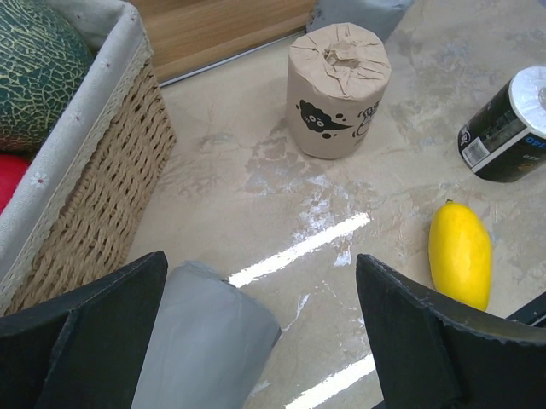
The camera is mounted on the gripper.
Which of the yellow mango and the green fruit seen at (46, 59) is closer to the fingertips of the robot arm? Answer: the green fruit
The tan printed roll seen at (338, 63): how far in front of the fingers, along the direction the hand points? Measure in mm. Spell it out. Answer: two hundred fifty-two millimetres
distance left right from fingers to the tan printed roll? Measure in mm. Spell it out. Answer: right seventy-one millimetres
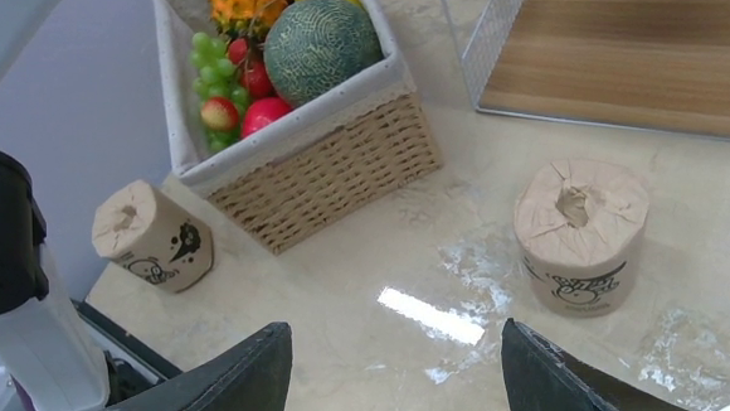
Which of the tan paper towel roll seen at (580, 213) and the fruit basket seen at (354, 144) is closer to the fingertips of the robot arm? Answer: the tan paper towel roll
